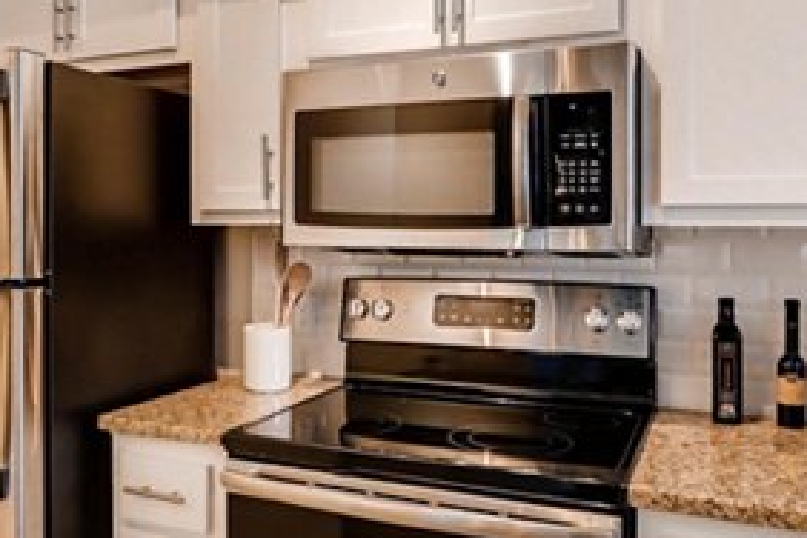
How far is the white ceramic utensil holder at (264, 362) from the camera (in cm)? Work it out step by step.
Edges: (267, 321), (267, 394)
Actual span ~ 18.2 cm
Apparent span = 394 - 321 = 73 px
Focal length ~ 850 px
Distance from the camera = focal length * actual span / apparent span = 850 * 18.2 / 73 = 211.9 cm
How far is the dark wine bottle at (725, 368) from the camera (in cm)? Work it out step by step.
Edges: (728, 296), (728, 424)
Actual span ~ 26.1 cm
Apparent span = 424 - 296 = 128 px
Distance from the camera = focal length * actual span / apparent span = 850 * 26.1 / 128 = 173.3 cm
